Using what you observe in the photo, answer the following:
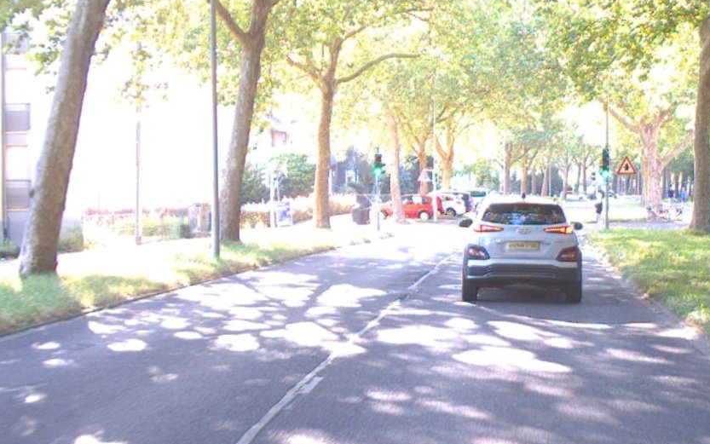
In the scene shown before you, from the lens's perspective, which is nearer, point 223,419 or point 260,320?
point 223,419

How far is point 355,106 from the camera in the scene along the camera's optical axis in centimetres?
7575

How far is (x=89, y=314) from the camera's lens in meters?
18.0

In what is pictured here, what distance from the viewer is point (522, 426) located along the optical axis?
917 cm

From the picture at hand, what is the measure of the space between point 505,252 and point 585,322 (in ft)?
9.99

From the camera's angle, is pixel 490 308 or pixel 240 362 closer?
pixel 240 362

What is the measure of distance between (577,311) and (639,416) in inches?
357

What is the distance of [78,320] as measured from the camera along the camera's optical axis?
17433mm

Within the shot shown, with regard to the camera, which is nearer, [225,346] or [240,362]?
[240,362]

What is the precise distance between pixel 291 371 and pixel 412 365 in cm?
116

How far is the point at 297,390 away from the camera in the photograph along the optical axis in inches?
430

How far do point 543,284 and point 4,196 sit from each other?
3599 centimetres

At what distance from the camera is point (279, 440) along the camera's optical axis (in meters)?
8.80

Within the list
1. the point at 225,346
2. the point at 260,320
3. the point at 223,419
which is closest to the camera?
the point at 223,419

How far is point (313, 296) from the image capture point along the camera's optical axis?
21.2 meters

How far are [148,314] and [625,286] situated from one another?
368 inches

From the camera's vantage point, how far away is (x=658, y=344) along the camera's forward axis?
14.4 meters

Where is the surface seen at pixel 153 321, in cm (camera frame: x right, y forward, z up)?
(-240, 1703, -115)

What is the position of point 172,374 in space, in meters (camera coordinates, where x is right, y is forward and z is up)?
(-1.54, 12.04, -1.24)

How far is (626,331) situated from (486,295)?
5.76 m

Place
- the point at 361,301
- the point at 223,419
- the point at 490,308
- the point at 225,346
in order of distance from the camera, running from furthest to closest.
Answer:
the point at 361,301 > the point at 490,308 > the point at 225,346 > the point at 223,419

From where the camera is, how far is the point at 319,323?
16.8 metres

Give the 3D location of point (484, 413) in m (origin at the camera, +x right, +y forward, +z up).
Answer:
(0.92, 9.85, -1.31)
